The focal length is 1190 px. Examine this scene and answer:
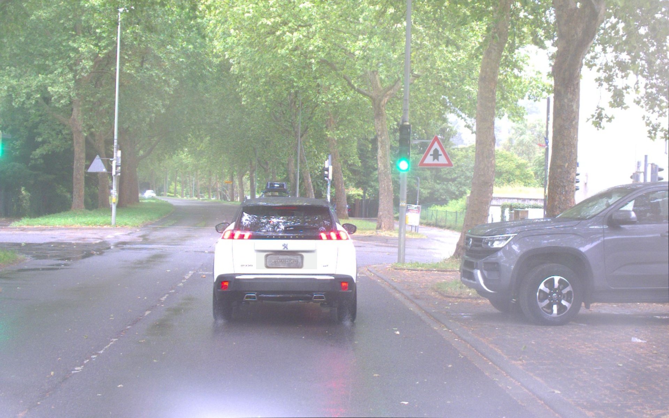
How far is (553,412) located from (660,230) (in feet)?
22.0

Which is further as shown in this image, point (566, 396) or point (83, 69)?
point (83, 69)

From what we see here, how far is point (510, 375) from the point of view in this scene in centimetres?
1049

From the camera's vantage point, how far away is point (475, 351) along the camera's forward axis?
1230 centimetres

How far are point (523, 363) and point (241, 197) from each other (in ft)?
13.8

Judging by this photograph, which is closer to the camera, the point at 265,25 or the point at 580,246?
the point at 580,246

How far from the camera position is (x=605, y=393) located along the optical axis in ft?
31.4

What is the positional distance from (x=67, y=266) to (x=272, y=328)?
11.8 metres

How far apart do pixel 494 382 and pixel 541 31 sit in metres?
25.3

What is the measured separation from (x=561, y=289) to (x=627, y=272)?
0.83 m

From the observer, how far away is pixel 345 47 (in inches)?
1915

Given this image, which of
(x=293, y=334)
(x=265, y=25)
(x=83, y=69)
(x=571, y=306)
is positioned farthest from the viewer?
(x=83, y=69)

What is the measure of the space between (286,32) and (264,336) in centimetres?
3918

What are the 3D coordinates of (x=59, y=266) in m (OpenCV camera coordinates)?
(-5.59, 1.25, 24.49)

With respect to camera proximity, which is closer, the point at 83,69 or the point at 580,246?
the point at 580,246

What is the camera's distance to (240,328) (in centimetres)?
1395

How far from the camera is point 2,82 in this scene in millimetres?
53970

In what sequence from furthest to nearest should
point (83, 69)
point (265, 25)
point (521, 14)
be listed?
point (83, 69), point (265, 25), point (521, 14)

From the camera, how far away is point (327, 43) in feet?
145

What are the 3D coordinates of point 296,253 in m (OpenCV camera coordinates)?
(-0.41, 0.56, 13.86)

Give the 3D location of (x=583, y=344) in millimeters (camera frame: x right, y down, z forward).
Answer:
(2708, 1493, 12846)

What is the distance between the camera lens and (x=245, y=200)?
1383 cm

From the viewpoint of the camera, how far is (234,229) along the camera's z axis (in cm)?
1441
